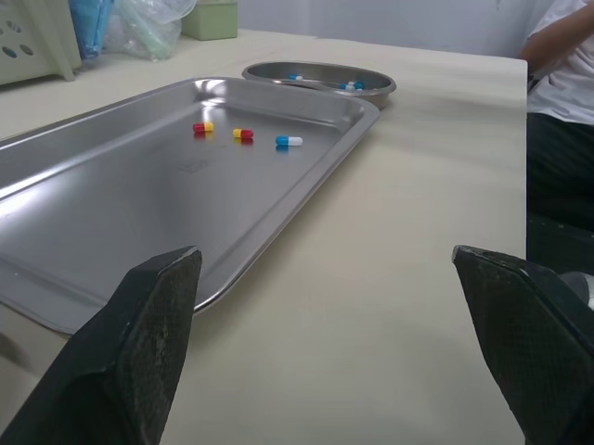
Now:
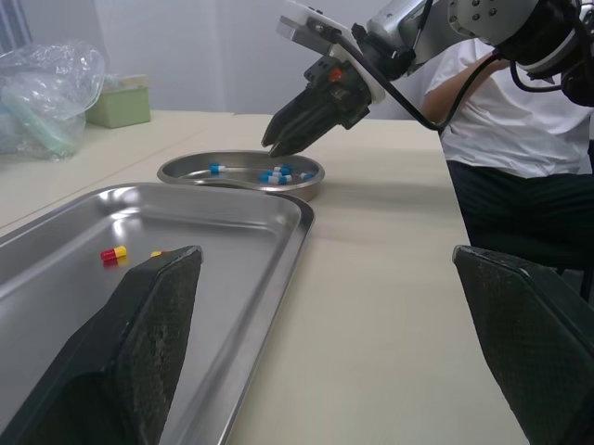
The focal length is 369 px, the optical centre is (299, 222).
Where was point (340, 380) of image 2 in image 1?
[376, 227]
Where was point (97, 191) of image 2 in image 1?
[193, 79]
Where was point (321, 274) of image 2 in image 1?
[376, 163]
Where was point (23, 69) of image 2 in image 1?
out of view
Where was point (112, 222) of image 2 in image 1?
[202, 107]
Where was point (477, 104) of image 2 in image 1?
[589, 51]
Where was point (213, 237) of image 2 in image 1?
[285, 127]
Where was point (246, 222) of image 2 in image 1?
[316, 120]
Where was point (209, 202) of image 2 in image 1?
[285, 99]
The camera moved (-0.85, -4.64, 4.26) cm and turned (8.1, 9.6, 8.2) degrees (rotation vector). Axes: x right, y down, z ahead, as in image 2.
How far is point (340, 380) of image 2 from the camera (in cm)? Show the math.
Same point in image 1: (376, 227)
Lens distortion: small
Without the rotation = (376, 227) rotated by (-8.1, -9.6, -8.2) degrees = (317, 272)
Shift in y = 272 - 380 = -108 px
Pixels from centre = 272 - 222 = 50 px
Depth = (focal length * move down - pixels from centre * move ahead) / shift = (369 * (-4.64) - 50 * 4.26) / (-108) = (-1712.16 - 213) / (-108) = -1925.16 / (-108) = 17.8 cm
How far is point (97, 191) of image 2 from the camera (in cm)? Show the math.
Same point in image 1: (193, 79)
Lens distortion: small
Without the rotation = (193, 79) rotated by (-8.1, -9.6, -8.2) degrees = (112, 150)
Shift in y = 150 - 191 = -41 px
Pixels from centre = 150 - 222 = -72 px
Depth = (focal length * move down - pixels from centre * move ahead) / shift = (369 * (-4.64) - (-72) * 4.26) / (-41) = (-1712.16 - (-306.72)) / (-41) = -1405.44 / (-41) = 34.3 cm
